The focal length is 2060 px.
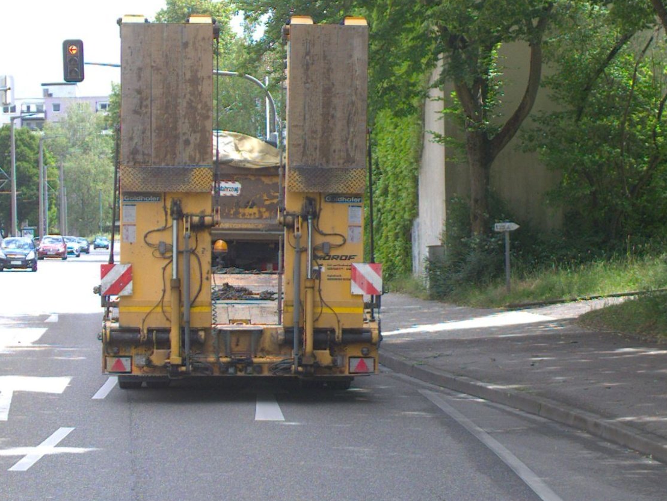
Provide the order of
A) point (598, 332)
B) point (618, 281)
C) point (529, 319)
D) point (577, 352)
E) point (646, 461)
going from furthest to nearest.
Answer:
1. point (618, 281)
2. point (529, 319)
3. point (598, 332)
4. point (577, 352)
5. point (646, 461)

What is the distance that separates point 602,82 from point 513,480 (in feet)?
88.4

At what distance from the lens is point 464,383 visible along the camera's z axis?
20995mm

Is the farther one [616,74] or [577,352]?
[616,74]

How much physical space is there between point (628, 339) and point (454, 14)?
11324 millimetres

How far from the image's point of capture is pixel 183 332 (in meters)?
18.2

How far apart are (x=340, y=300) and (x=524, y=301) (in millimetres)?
18073

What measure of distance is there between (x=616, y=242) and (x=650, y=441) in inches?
975

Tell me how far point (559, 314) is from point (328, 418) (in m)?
15.5

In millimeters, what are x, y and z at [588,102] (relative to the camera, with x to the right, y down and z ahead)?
(5031, -2910, 40952)

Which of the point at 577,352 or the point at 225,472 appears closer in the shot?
the point at 225,472

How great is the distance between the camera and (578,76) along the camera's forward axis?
41716 mm

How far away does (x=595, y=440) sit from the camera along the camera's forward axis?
16.2m

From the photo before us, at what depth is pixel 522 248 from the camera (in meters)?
40.1

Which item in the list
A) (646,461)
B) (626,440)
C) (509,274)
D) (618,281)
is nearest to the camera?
(646,461)

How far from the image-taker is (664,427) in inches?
621

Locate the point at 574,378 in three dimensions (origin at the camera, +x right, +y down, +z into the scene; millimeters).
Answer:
(2399, 1267, 20670)

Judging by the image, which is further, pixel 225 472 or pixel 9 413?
pixel 9 413

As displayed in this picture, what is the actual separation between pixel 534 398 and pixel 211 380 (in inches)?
116

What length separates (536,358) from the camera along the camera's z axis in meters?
23.7

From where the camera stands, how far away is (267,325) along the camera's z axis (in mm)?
18583

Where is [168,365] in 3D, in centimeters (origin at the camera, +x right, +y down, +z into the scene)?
(-147, 102, 1829)

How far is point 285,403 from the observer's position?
62.8 feet
